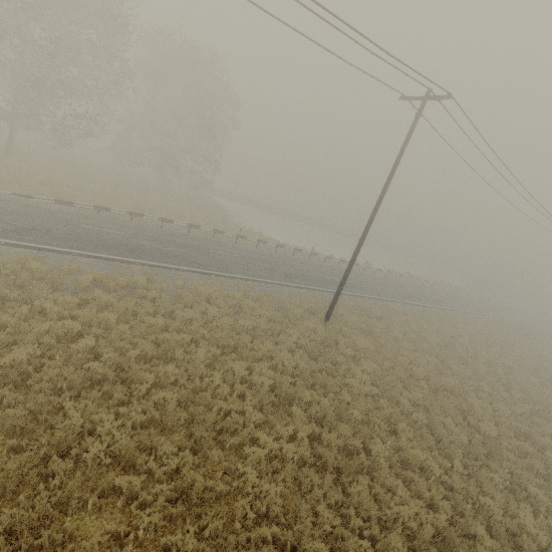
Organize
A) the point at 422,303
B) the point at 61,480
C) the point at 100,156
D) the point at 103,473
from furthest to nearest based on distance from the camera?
the point at 100,156 > the point at 422,303 > the point at 103,473 > the point at 61,480

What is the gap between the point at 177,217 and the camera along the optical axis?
28.2m

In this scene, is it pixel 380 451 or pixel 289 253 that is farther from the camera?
pixel 289 253

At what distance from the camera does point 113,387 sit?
8322 millimetres

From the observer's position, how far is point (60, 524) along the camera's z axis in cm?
567

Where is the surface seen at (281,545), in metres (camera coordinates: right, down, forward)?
(0.12, 5.19, 6.41)

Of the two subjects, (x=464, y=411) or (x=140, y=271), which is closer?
(x=464, y=411)

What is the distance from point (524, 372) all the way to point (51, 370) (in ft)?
86.5

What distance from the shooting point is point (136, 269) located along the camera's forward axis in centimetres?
1557

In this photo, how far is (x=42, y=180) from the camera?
77.1ft

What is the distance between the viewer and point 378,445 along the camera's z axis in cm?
913

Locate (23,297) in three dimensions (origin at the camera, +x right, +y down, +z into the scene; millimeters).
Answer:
(-7885, 648, 10463)

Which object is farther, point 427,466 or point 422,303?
point 422,303

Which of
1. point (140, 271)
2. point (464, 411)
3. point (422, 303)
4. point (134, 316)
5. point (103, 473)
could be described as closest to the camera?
point (103, 473)

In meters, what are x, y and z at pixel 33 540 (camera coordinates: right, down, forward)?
(-3.62, 3.95, 5.15)

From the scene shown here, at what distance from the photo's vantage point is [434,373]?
1547cm

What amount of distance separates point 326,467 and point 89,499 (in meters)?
5.19

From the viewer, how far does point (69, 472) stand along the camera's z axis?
589 cm

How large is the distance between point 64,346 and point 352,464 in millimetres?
8514

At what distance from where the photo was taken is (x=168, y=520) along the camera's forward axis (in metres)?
6.18

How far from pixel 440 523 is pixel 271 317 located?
963 centimetres
